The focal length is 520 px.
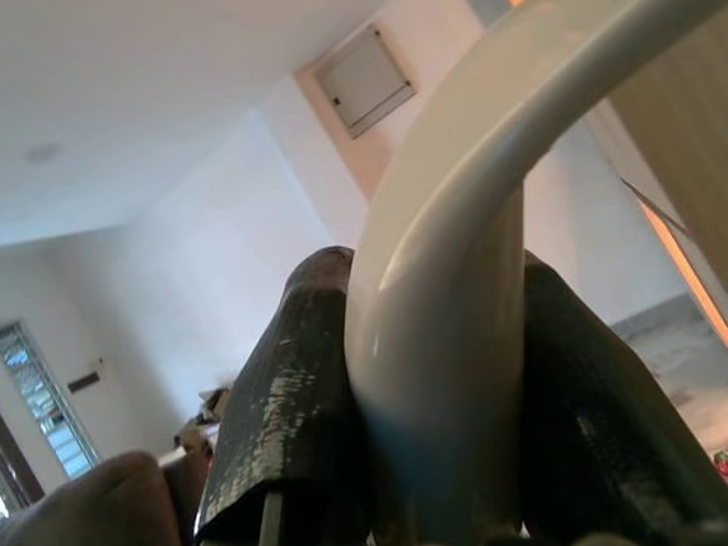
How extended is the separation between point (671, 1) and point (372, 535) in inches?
3.00

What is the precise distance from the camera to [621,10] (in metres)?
0.065

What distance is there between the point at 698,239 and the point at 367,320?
0.736m

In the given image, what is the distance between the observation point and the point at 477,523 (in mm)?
64

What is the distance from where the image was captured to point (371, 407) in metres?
0.060

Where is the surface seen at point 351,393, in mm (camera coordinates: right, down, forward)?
(-1, 14, 61)

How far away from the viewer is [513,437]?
6.3 centimetres

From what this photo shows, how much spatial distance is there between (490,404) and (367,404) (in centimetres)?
1.4

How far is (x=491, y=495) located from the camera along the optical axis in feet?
0.208

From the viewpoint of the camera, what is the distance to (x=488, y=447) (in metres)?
0.061

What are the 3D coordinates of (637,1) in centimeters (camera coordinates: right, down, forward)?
(3.5, -3.5, 6.5)

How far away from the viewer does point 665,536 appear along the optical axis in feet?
0.217

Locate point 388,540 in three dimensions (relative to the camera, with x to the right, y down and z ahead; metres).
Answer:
(0.003, 0.034, 0.066)

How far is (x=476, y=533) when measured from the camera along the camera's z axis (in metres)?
0.064

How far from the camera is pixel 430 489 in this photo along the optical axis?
0.062m
